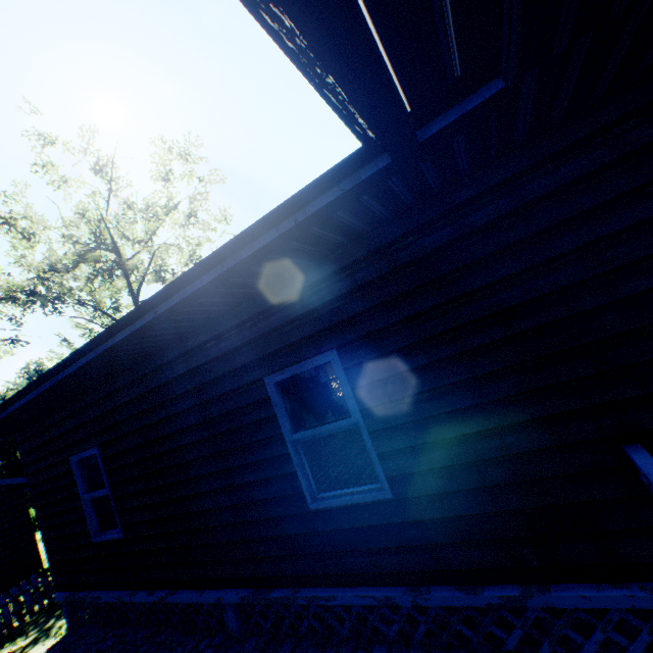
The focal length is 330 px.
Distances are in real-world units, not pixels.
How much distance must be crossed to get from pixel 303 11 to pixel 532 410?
2.94 meters

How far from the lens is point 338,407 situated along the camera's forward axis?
14773 millimetres

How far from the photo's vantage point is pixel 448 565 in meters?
3.08

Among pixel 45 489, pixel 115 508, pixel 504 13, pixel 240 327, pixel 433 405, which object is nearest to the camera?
pixel 504 13

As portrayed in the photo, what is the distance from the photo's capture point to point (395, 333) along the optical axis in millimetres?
3154

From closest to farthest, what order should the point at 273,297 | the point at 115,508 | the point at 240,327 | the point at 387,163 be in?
1. the point at 387,163
2. the point at 273,297
3. the point at 240,327
4. the point at 115,508

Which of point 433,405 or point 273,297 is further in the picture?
point 273,297

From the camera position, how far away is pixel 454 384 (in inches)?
116

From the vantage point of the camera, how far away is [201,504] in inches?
181

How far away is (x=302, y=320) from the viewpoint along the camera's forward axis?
3.62 metres

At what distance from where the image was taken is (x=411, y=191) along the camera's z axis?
8.73ft

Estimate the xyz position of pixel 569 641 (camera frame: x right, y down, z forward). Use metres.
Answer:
(2.12, 2.75, 2.85)

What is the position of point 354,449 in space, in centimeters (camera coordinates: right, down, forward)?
(78, 340, 904)

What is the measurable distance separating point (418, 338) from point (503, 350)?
0.70 m

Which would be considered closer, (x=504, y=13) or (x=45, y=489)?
(x=504, y=13)

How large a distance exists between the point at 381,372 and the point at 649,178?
2.46 metres

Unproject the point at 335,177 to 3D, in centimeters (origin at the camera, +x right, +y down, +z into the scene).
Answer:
(5, -89, 195)

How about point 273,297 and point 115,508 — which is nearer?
point 273,297

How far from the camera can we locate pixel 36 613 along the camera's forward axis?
27.7 feet

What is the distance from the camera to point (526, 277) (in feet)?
8.63

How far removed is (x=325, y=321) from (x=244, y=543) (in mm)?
3166

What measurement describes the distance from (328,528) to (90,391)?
474cm

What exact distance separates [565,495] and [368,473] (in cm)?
471
